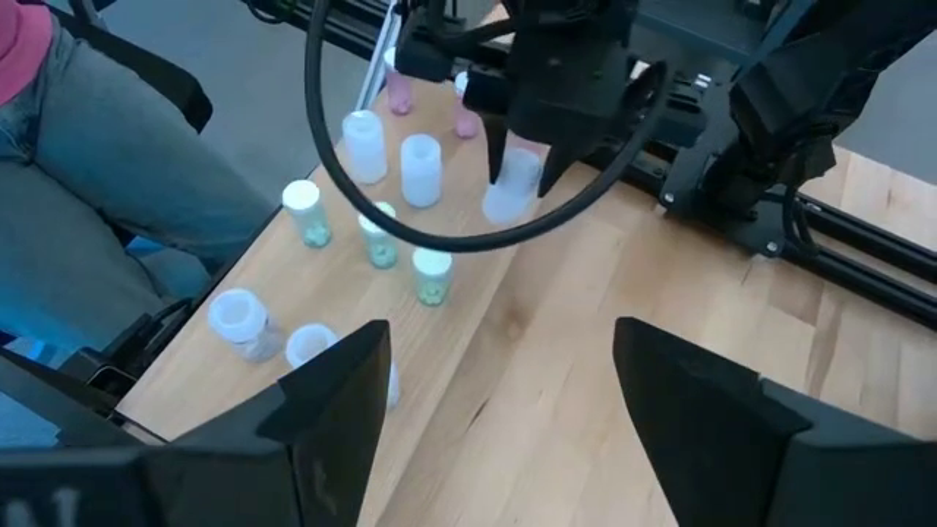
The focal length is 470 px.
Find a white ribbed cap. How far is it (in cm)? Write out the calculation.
Position in the image: (236, 309)
Edges: (217, 296), (258, 336)
Apparent span = sqrt((258 - 217)^2 + (336 - 296)^2) = 57 px
True span ≈ 3.7 cm
Depth = focal length * true span / apparent span = 470 * 3.7 / 57 = 30.5 cm
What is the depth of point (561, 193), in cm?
49.9
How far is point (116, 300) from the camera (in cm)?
59.2
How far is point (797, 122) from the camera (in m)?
0.351
